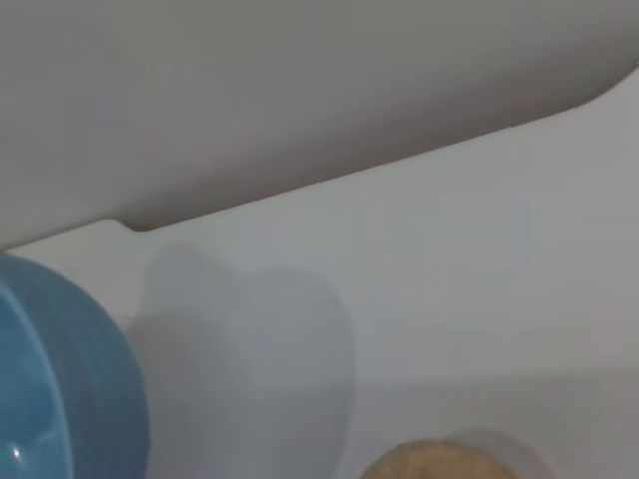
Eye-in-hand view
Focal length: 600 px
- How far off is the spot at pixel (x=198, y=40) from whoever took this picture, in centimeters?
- 31.3 centimeters
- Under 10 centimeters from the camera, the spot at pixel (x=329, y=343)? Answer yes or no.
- no
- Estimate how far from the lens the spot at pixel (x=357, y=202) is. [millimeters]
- 342 millimeters
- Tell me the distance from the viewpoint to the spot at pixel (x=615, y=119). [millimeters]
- 280 millimeters
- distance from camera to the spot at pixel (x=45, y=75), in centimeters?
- 35.1 centimeters
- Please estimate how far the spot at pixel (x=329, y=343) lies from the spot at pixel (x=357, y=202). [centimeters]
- 8.5 centimeters
